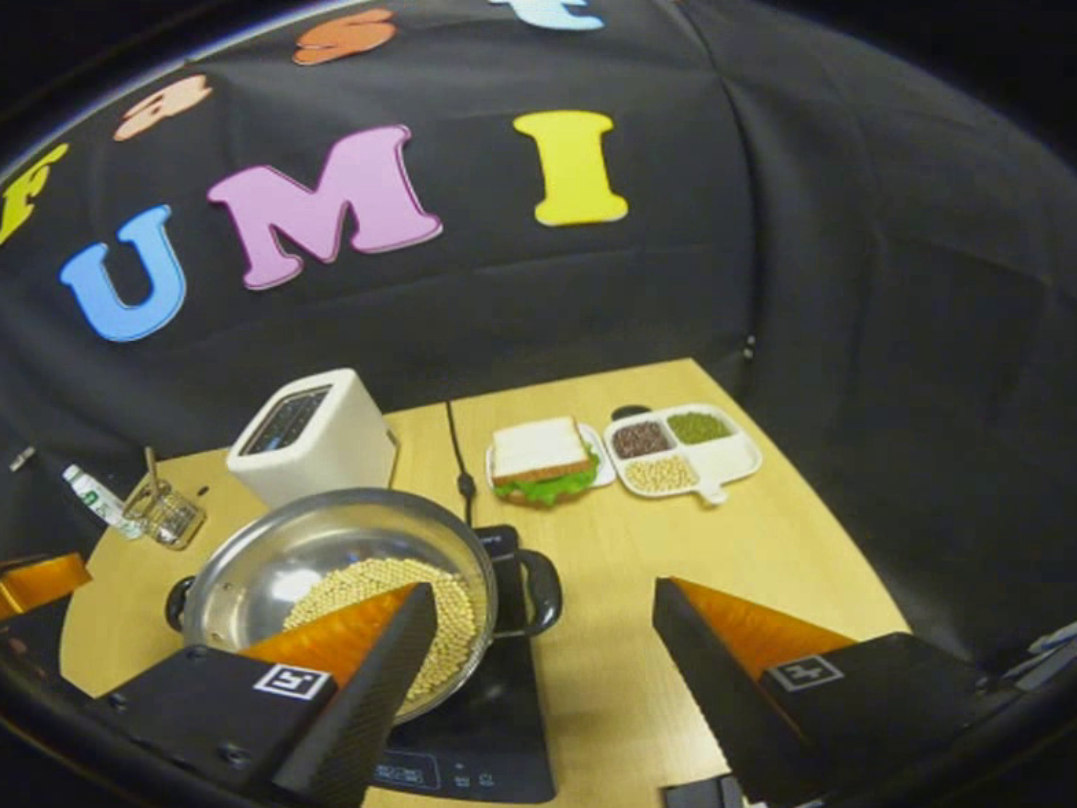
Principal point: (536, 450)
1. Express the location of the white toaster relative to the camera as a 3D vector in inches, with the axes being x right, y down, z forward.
(-8.3, -0.2, 13.8)
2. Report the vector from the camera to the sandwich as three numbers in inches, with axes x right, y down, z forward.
(0.3, 0.4, 15.5)
